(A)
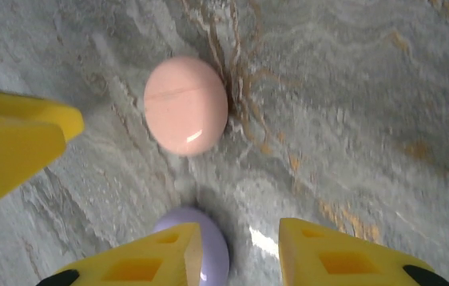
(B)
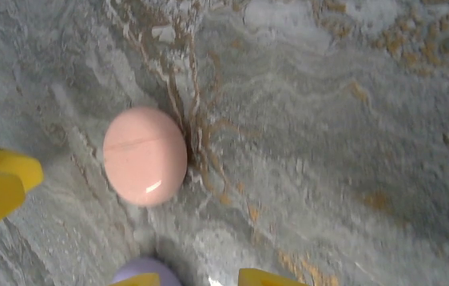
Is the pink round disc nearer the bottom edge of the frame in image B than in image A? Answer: yes
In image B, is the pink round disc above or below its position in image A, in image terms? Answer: below
